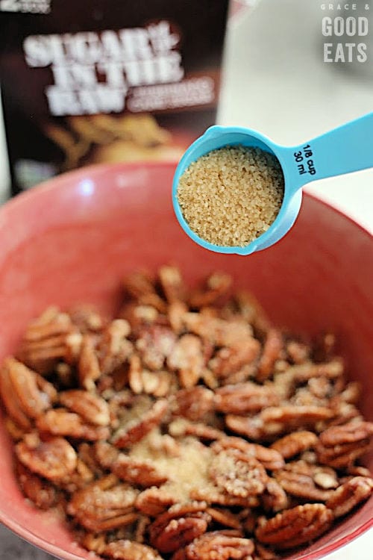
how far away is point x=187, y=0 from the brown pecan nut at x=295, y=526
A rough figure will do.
approximately 28 cm

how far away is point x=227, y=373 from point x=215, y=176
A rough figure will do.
approximately 11 cm

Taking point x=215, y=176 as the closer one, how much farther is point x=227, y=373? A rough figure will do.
approximately 7 cm

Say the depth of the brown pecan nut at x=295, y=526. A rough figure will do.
approximately 41 cm

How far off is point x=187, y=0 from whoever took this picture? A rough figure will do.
approximately 53 cm

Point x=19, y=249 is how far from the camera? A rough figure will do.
approximately 49 cm

